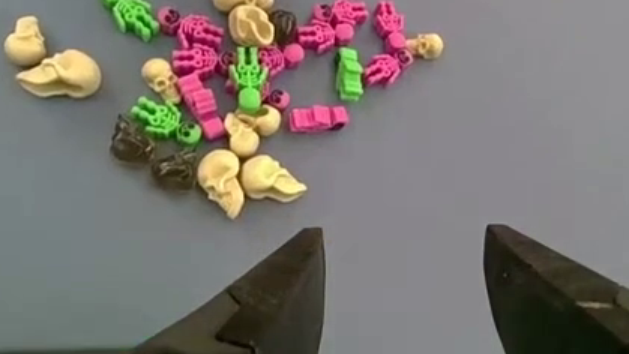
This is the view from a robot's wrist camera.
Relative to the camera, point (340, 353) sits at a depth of 24.7 cm.
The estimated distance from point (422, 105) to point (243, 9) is 11.9 cm.
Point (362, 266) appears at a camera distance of 26.2 cm.
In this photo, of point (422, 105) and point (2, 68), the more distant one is point (422, 105).
